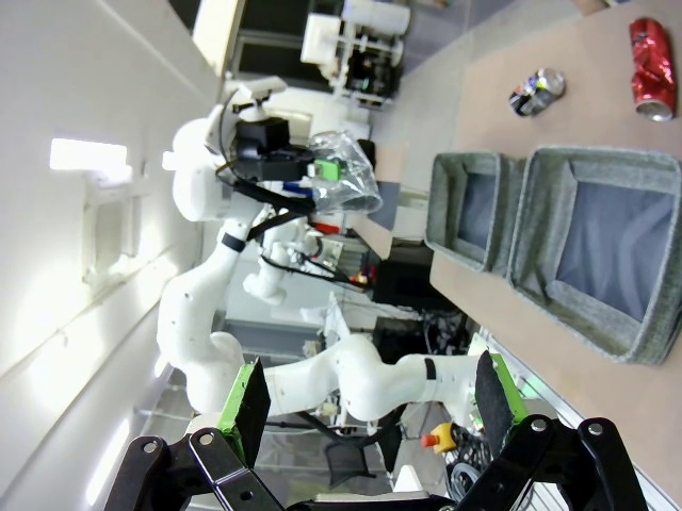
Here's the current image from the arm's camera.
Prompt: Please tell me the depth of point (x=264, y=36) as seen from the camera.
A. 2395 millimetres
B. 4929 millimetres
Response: B

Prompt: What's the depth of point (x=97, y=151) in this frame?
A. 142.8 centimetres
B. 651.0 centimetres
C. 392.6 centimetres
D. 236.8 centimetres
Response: D

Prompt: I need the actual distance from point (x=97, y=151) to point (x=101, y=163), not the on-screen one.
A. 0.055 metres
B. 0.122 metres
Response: B

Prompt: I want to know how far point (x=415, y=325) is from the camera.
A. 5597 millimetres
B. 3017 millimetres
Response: B

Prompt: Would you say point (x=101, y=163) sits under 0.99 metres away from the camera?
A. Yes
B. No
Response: B

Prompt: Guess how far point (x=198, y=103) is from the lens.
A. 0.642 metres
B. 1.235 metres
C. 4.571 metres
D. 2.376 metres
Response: C

